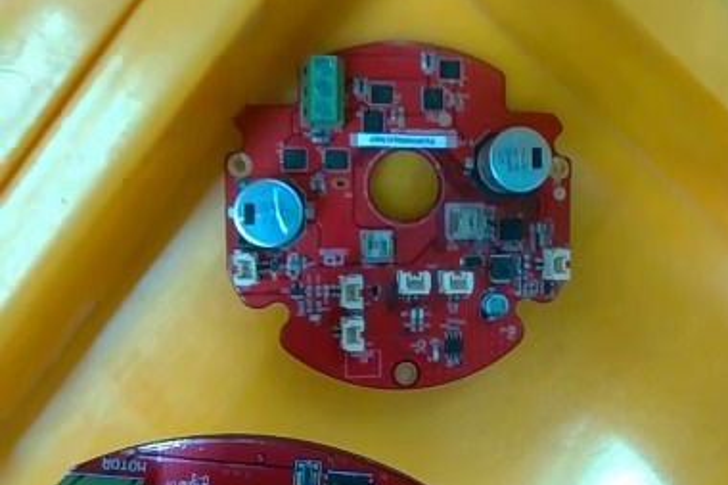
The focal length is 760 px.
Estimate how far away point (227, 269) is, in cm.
19.2
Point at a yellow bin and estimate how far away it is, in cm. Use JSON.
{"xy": [719, 443], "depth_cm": 24.4}
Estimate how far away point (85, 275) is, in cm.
16.1
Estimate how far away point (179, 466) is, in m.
0.114
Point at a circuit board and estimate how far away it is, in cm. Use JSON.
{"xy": [301, 213], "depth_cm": 17.9}
